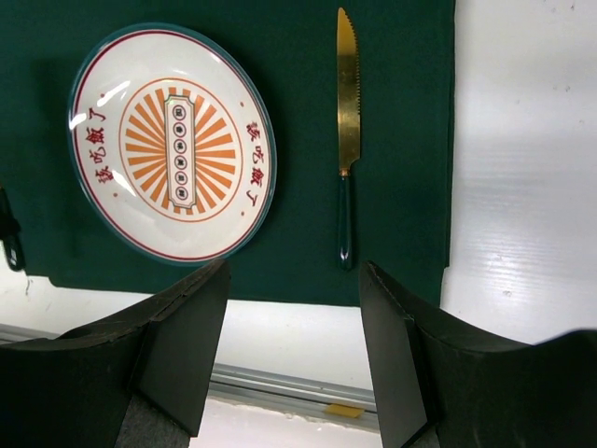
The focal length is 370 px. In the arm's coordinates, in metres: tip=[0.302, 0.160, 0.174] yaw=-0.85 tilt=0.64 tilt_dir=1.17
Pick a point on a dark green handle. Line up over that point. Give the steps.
Dark green handle: pixel (345, 210)
Going straight down, the gripper lands at: (360, 189)
Error right in the image: about -0.011 m
Error up in the image: about -0.017 m
Image right, in the arm's axes = (cos(yaw), sin(yaw)) = (cos(-0.85), sin(-0.85)) = (0.660, -0.751)
Image up, in the arm's axes = (-sin(yaw), cos(yaw)) = (0.751, 0.660)
Move = error right * image right + error up * image up = -0.011 * (0.660, -0.751) + (-0.017) * (0.751, 0.660) = (-0.020, -0.003) m
Target = tip + move = (0.302, 0.160) + (-0.020, -0.003) = (0.282, 0.157) m
Distance to move = sqrt((-0.020)^2 + (-0.003)^2) = 0.02022 m
Lined up already (within 0.02 m)? 0.02022 >= 0.02, so no
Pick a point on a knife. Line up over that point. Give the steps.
Knife: pixel (347, 50)
Going straight down, the gripper lands at: (360, 189)
Error right in the image: about -0.014 m
Error up in the image: about 0.101 m
Image right, in the arm's axes = (cos(yaw), sin(yaw)) = (cos(-0.85), sin(-0.85)) = (0.660, -0.751)
Image up, in the arm's axes = (-sin(yaw), cos(yaw)) = (0.751, 0.660)
Move = error right * image right + error up * image up = -0.014 * (0.660, -0.751) + 0.101 * (0.751, 0.660) = (0.067, 0.077) m
Target = tip + move = (0.302, 0.160) + (0.067, 0.077) = (0.369, 0.237) m
Distance to move = sqrt(0.067^2 + 0.077^2) = 0.102 m
Lined up already (within 0.02 m)? 0.102 >= 0.02, so no
